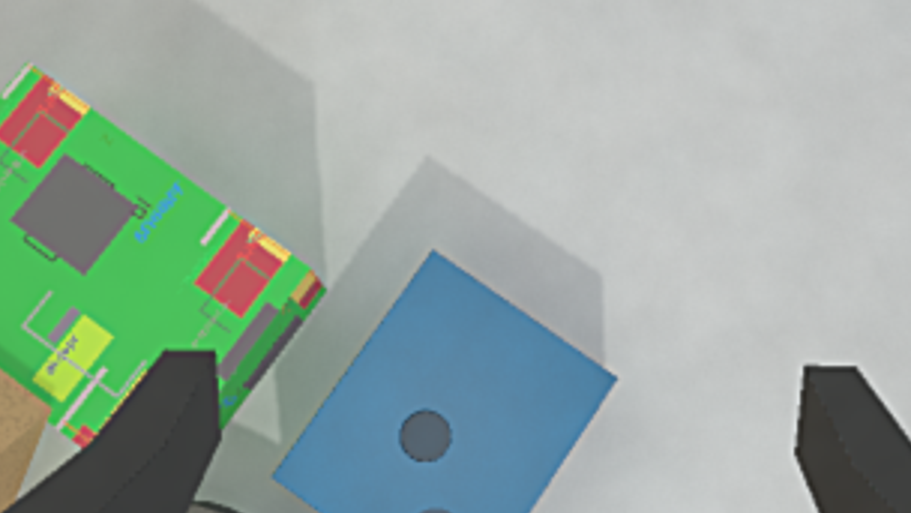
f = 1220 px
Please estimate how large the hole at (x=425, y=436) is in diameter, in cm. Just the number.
2
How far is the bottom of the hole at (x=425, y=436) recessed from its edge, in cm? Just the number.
3
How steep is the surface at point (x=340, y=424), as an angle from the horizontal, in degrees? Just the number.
0
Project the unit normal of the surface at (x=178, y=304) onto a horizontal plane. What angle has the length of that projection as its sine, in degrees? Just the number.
0
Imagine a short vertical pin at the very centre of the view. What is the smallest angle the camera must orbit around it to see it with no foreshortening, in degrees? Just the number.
82
